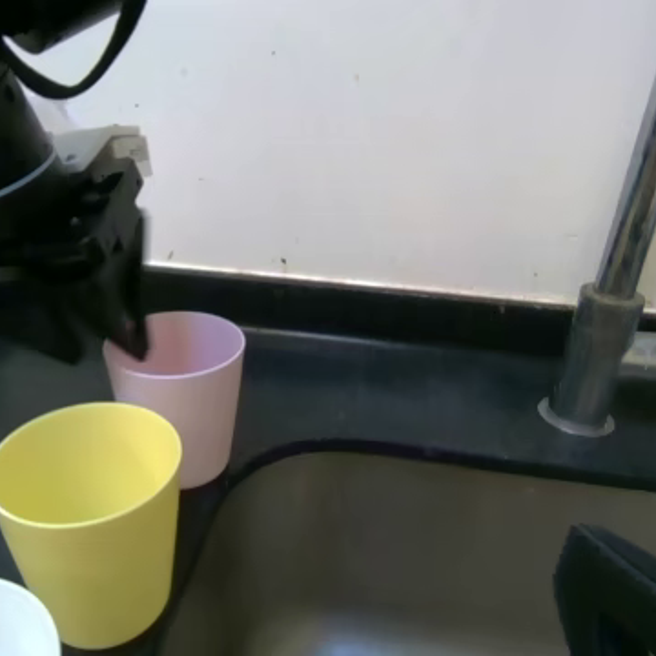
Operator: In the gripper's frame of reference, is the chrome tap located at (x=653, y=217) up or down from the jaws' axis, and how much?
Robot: 32 mm down
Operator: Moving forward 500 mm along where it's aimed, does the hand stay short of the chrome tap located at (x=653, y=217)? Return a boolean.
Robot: false
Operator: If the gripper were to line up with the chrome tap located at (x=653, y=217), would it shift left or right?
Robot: right
